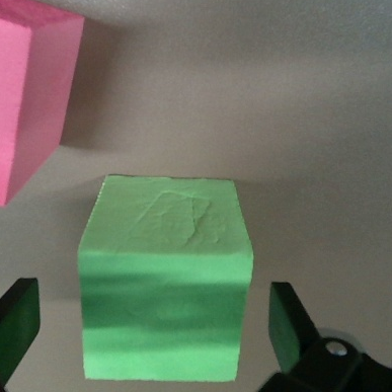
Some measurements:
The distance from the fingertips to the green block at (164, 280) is 3.7 centimeters.
